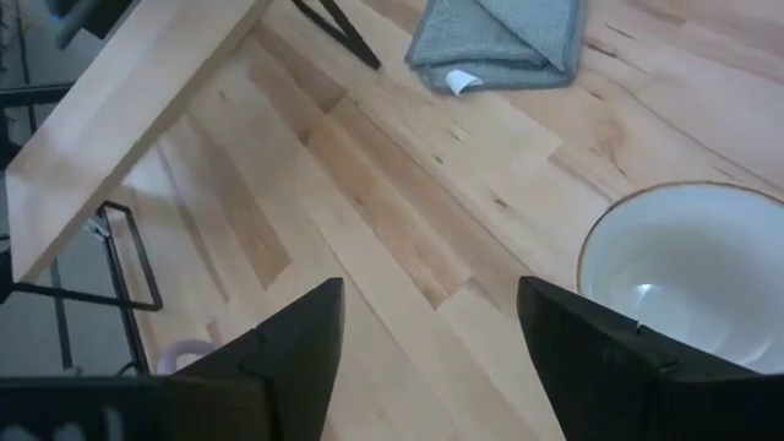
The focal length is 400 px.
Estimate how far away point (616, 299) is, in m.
0.279
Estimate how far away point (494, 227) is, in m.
0.336
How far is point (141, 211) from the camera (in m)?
0.586
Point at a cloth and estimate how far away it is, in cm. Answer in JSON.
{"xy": [510, 41], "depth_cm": 36.6}
